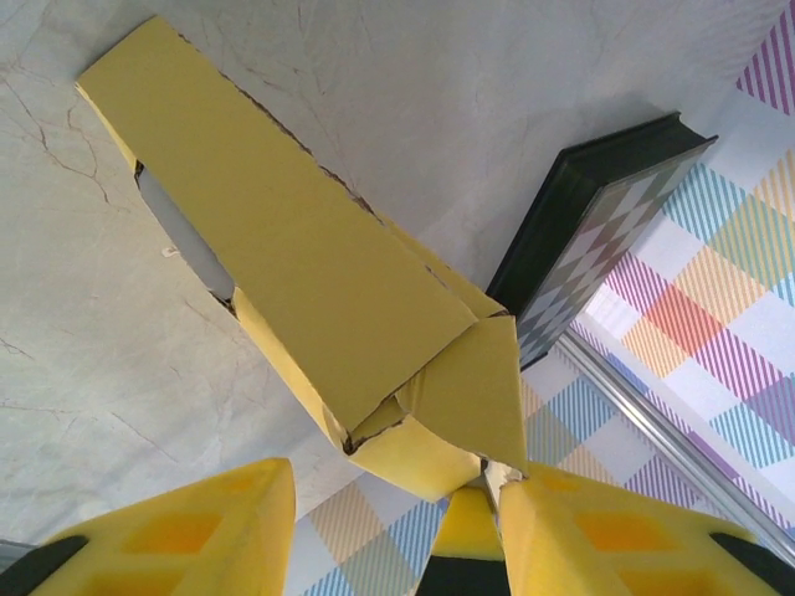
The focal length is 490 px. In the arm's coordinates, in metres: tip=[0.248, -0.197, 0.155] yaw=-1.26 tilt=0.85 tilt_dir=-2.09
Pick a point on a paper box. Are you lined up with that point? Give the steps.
Paper box: at (393, 350)
Where the gripper would land if lowered vertically: (350, 425)
Gap right in the picture ≈ 0.015 m
Gap up in the picture ≈ 0.007 m
Picture right, in the arm's axes = (cos(yaw), sin(yaw)) = (cos(-1.26), sin(-1.26)) = (0.306, -0.952)
Picture up, in the arm's axes = (-sin(yaw), cos(yaw)) = (0.952, 0.306)
Move = gap right × picture right + gap up × picture up = 0.015 × (0.306, -0.952) + 0.007 × (0.952, 0.306) = (0.011, -0.012) m
New position = tip + move = (0.248, -0.197) + (0.011, -0.012) = (0.259, -0.209) m
Length of the move = √(0.011² + (-0.012)²) = 0.016 m
Lined up (within 0.02 m)? 0.016 < 0.02, so yes
